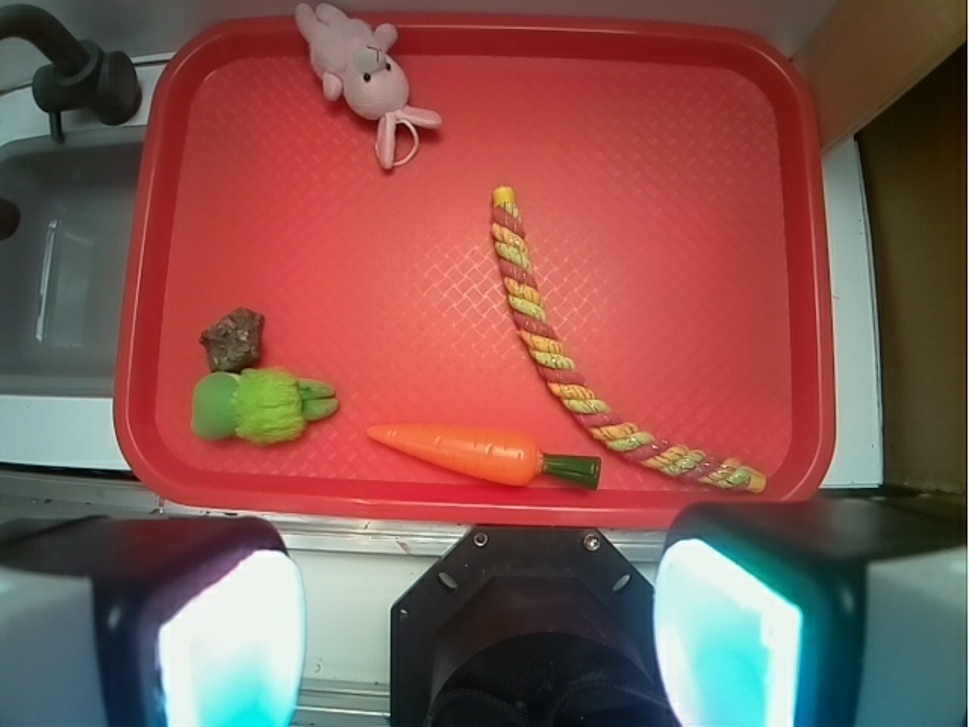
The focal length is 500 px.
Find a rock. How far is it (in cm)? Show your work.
Position in the image: (230, 338)
Edges: (229, 371), (233, 310)
Span in pixels = √((233 − 229)² + (371 − 310)²) = 61 px
True span ≈ 3.5 cm
Depth = focal length × true span ÷ span in pixels = 500 × 3.5 ÷ 61 = 28.7 cm
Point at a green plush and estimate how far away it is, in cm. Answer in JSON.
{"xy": [258, 406], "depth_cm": 26.3}
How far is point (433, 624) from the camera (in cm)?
26.3
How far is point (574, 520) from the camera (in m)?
0.270
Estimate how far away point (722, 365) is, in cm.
28.7
